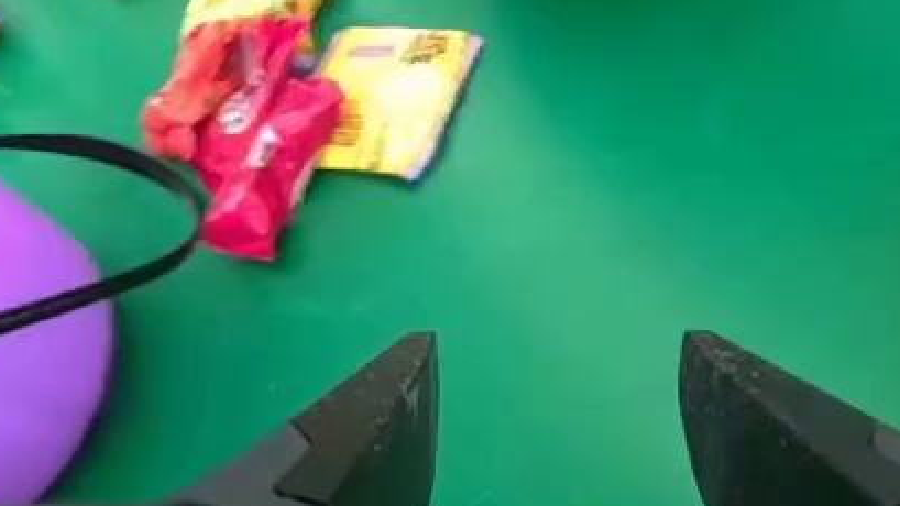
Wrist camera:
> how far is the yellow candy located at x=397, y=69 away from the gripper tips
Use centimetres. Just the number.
24.0
